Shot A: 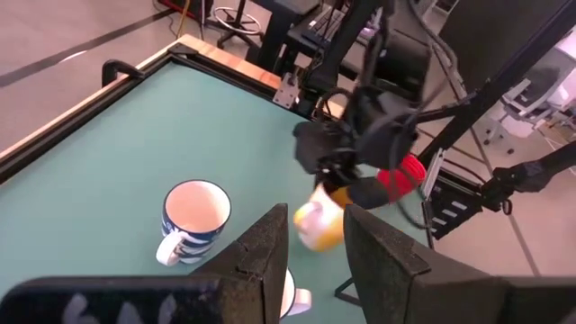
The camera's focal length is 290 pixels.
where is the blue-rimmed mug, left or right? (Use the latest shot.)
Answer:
left
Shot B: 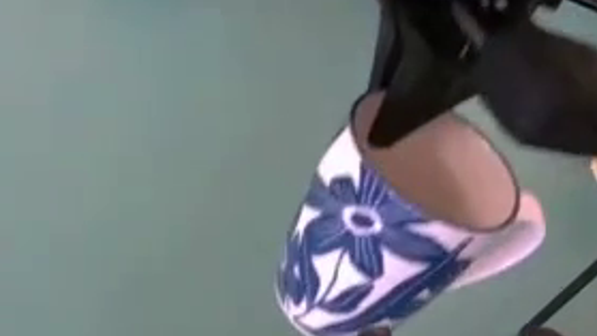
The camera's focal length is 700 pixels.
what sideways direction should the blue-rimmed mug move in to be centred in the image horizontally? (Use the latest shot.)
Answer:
left
